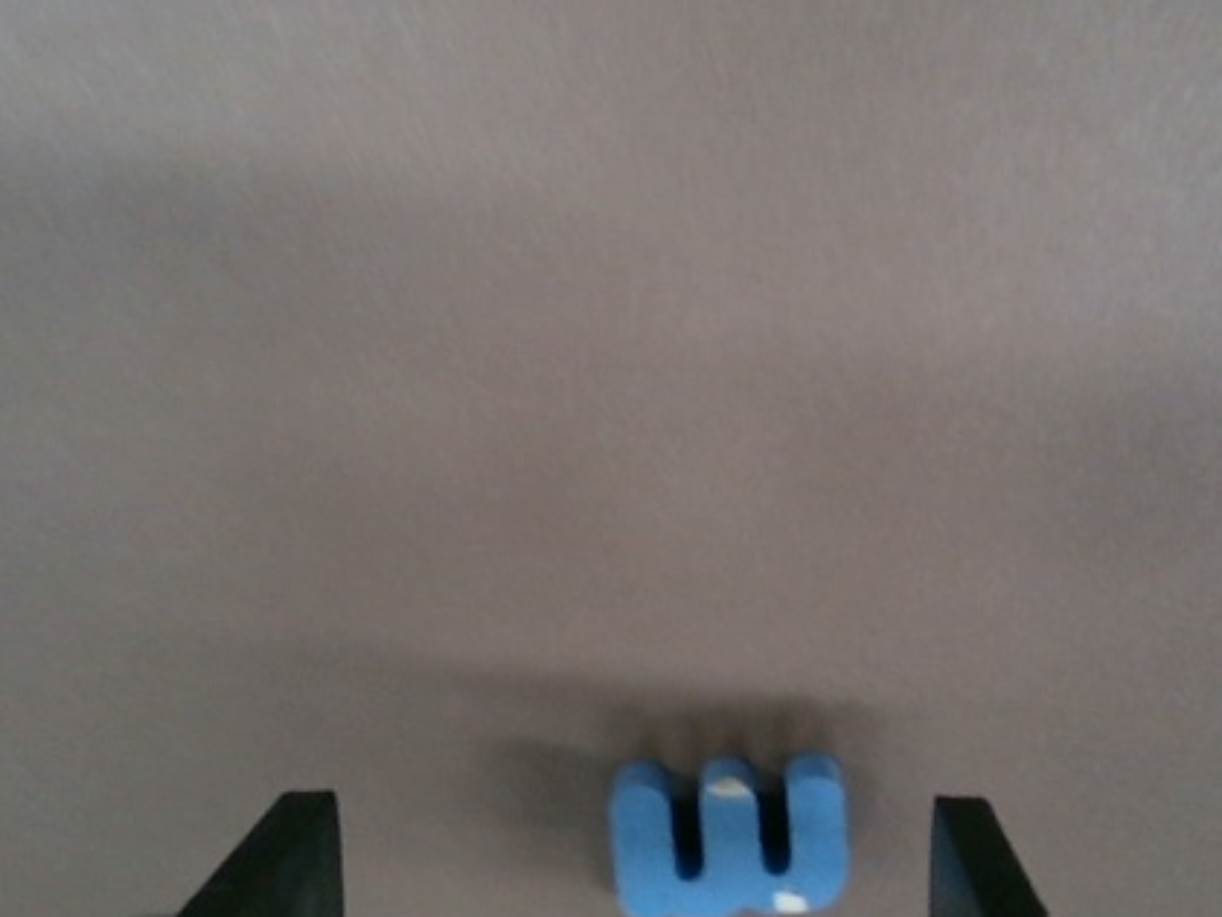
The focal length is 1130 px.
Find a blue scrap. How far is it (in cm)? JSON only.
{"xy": [705, 851], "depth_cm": 17.5}
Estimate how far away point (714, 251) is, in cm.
16.4
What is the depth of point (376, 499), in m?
0.172
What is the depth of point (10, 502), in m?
0.173
